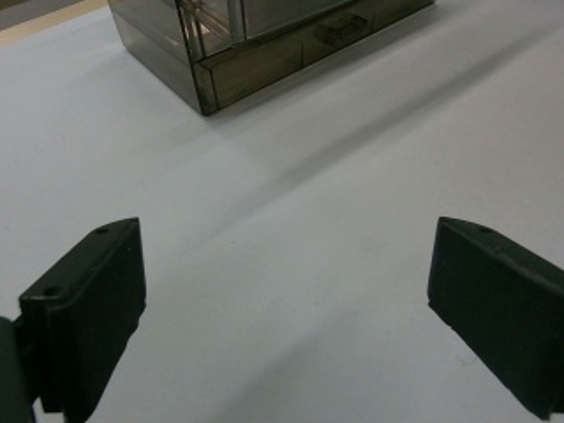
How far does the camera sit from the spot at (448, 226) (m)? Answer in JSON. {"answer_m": 0.093}
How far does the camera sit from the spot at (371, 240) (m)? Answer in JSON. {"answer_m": 0.185}
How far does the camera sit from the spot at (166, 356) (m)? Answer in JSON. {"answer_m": 0.153}
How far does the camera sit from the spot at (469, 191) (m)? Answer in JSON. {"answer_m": 0.202}
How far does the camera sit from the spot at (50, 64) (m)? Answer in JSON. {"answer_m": 0.311}
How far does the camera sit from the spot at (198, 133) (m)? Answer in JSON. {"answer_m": 0.243}
